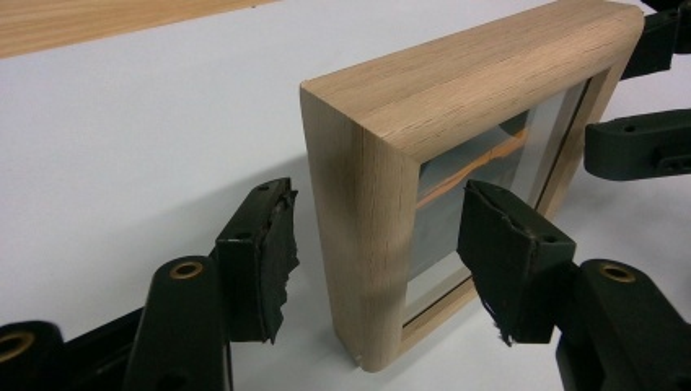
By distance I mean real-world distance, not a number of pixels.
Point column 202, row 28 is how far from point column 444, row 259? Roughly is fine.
approx. 23 centimetres
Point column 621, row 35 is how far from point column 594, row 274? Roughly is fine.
approx. 7 centimetres
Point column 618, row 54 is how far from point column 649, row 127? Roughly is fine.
approx. 3 centimetres
